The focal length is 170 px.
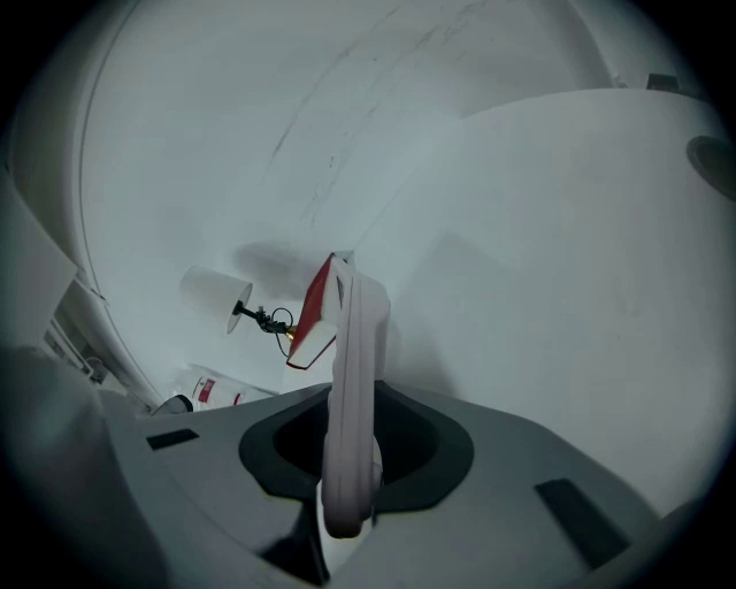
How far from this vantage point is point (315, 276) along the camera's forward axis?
517 mm

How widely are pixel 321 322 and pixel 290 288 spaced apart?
320 millimetres

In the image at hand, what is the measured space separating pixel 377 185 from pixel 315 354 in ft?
1.37

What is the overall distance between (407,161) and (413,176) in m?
0.04

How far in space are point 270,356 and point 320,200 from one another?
727mm

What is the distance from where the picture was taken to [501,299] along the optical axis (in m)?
0.13

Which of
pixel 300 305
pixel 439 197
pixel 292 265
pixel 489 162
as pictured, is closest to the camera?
pixel 489 162

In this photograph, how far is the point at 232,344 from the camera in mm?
686

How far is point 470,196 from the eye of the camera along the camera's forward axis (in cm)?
19.2

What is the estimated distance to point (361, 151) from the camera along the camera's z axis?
338 millimetres

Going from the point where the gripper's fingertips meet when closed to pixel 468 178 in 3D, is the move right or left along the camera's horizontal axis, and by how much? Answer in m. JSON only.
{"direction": "right", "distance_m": 0.153}

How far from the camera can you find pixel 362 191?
39.5 cm

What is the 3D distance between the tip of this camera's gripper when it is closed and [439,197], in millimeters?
276

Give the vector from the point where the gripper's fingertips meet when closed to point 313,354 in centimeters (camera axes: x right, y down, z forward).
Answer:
(-10.2, 7.2, 22.6)

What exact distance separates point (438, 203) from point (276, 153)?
0.39m

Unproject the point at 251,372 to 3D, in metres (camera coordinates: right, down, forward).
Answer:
(-0.662, 0.452, 0.833)

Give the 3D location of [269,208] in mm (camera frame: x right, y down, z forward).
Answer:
(-256, -221, 394)

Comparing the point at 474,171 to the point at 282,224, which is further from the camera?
the point at 282,224

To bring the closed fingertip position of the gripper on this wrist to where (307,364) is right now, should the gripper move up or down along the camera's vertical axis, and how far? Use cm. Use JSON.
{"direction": "down", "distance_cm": 10.1}

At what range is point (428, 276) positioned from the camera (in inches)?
8.33

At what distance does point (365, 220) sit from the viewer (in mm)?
440

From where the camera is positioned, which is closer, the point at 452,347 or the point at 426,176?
the point at 452,347

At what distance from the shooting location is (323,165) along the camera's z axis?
0.35 metres

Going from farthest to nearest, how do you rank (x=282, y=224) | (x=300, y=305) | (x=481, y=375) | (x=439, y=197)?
(x=300, y=305)
(x=282, y=224)
(x=439, y=197)
(x=481, y=375)

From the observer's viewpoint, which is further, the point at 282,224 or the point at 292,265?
the point at 292,265

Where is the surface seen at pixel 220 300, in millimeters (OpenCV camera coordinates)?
(-363, 19, 353)

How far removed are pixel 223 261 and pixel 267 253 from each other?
165 millimetres
